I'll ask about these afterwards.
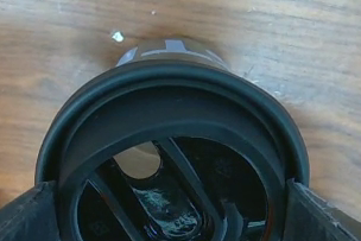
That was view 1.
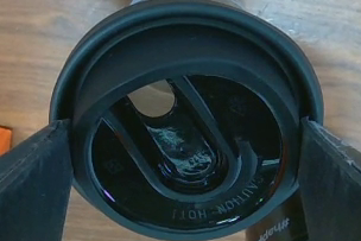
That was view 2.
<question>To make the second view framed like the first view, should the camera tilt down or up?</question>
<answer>up</answer>
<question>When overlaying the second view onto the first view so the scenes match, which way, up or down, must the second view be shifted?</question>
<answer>down</answer>
